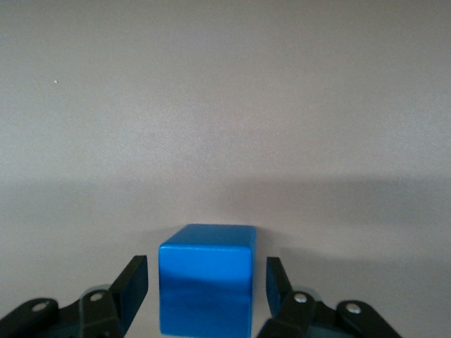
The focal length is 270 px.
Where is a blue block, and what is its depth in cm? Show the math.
Location: (206, 278)
Edge pixels: (158, 279), (252, 282)
Size in the image = √((252 - 158)² + (282 - 279)²) = 94 px
True size ≈ 4.8 cm
Depth = focal length · true size / size in the image = 270 · 4.8 / 94 = 13.8 cm
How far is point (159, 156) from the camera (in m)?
0.190
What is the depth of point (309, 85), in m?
0.176
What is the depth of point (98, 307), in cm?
10.6
